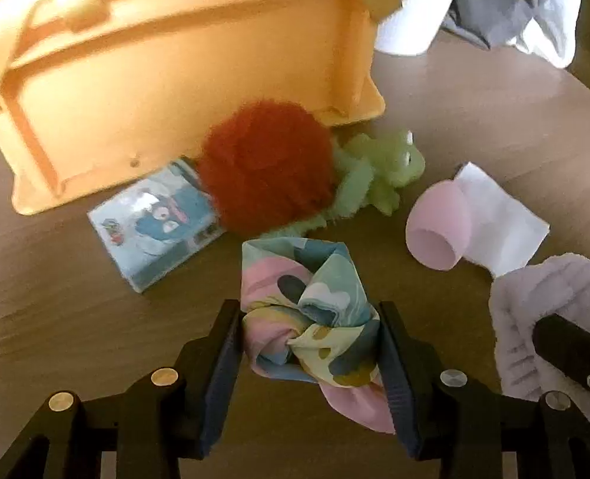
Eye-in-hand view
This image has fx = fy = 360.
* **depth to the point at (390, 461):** 14.5 centimeters
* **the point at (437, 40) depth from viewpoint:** 38.6 centimeters
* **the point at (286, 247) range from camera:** 12.2 centimeters
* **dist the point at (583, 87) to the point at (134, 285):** 60.3 centimeters
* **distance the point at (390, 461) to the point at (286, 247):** 11.6 centimeters
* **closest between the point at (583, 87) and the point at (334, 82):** The point at (334, 82)
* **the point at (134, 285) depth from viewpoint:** 17.8 centimeters
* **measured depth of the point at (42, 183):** 19.0 centimeters
